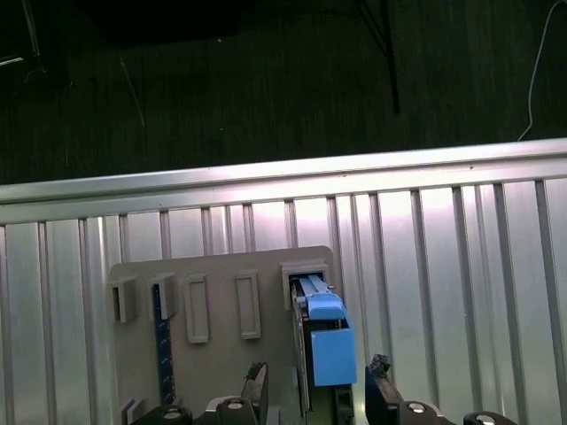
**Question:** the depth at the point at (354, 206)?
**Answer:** 328 mm

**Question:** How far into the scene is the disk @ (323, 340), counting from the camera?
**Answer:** 172 mm

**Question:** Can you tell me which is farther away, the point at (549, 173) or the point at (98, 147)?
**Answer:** The point at (98, 147)

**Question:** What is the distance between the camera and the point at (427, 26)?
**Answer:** 1132 mm

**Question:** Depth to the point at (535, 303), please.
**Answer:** 323 mm

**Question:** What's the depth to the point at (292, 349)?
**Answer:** 314 mm

